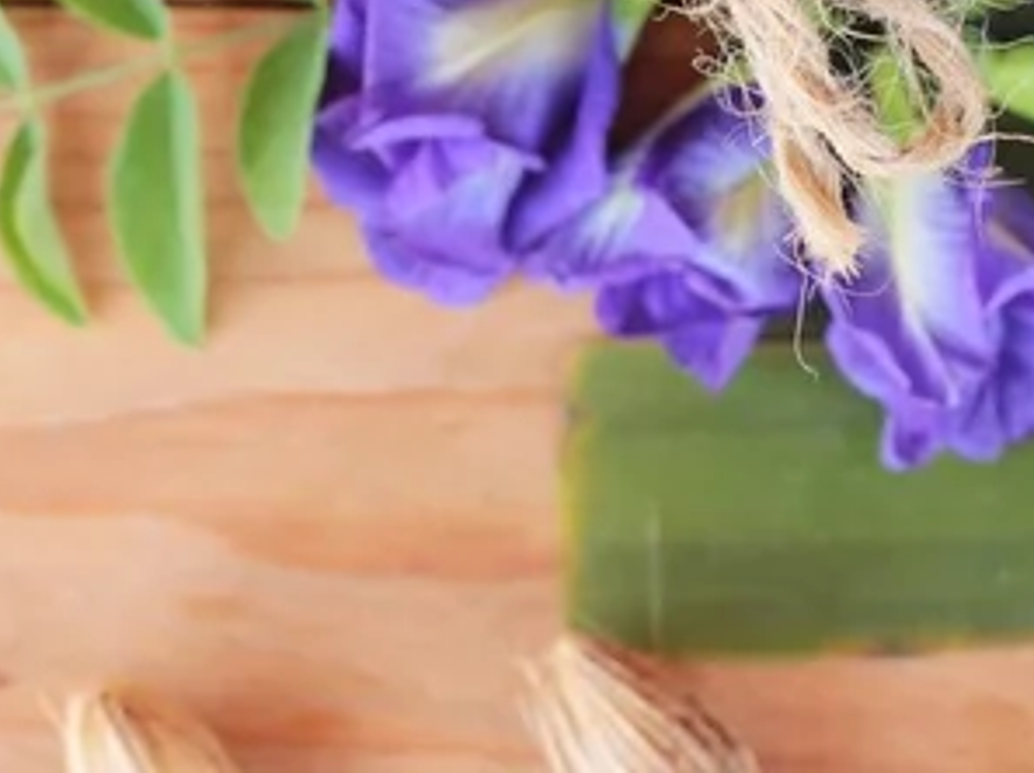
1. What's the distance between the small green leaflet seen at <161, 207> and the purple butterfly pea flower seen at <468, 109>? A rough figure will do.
41 mm
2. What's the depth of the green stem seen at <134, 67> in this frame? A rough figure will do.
432 mm
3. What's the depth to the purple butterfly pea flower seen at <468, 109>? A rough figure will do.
410 mm
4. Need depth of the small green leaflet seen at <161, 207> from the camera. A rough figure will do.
426 mm
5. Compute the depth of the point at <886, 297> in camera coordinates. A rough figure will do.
405 mm
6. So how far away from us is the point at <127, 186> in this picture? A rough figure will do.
425 mm
